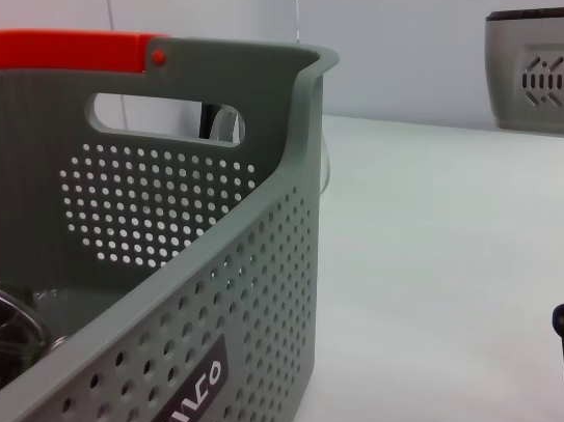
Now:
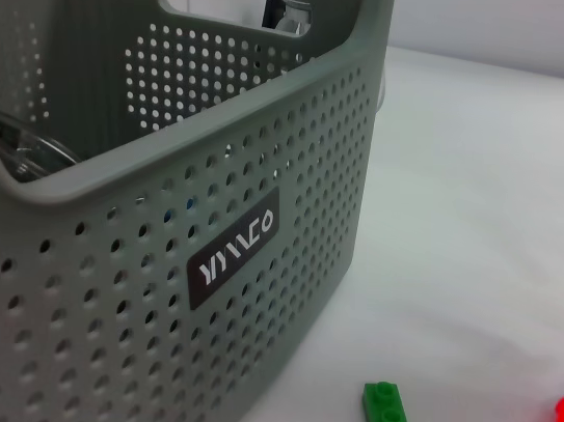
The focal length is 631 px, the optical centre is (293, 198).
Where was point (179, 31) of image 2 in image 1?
[113, 149]
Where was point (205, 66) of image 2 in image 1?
[143, 180]
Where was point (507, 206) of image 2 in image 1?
[462, 280]
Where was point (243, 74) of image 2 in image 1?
[183, 185]
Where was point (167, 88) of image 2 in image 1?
[107, 204]
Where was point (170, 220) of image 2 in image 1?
[104, 415]
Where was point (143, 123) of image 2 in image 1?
[86, 241]
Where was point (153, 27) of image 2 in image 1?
[86, 147]
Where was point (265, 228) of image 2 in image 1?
[213, 380]
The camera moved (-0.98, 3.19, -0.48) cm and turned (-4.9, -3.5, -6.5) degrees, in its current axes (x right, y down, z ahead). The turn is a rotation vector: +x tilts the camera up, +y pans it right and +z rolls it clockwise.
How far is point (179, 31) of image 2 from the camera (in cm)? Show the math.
Match in image 1: (113, 149)
Lens distortion: small
With the camera's turn undone = (113, 149) rotated by (4.9, 3.5, 6.5) degrees = (162, 78)
Parallax in y = 78 - 31 = 47 px
Pixels from centre = 78 - 198 = -120 px
Depth = (focal length * move down - pixels from centre * move ahead) / parallax = (631 * 3.19 - (-120) * (-0.48)) / 47 = (2012.89 - 57.6) / 47 = 1955.29 / 47 = 41.6 cm
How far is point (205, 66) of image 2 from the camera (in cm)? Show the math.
Match in image 1: (143, 180)
Lens distortion: small
With the camera's turn undone = (143, 180) rotated by (4.9, 3.5, 6.5) degrees = (188, 112)
Parallax in y = 112 - 66 = 46 px
Pixels from centre = 112 - 198 = -86 px
Depth = (focal length * move down - pixels from centre * move ahead) / parallax = (631 * 3.19 - (-86) * (-0.48)) / 46 = (2012.89 - 41.28) / 46 = 1971.61 / 46 = 42.9 cm
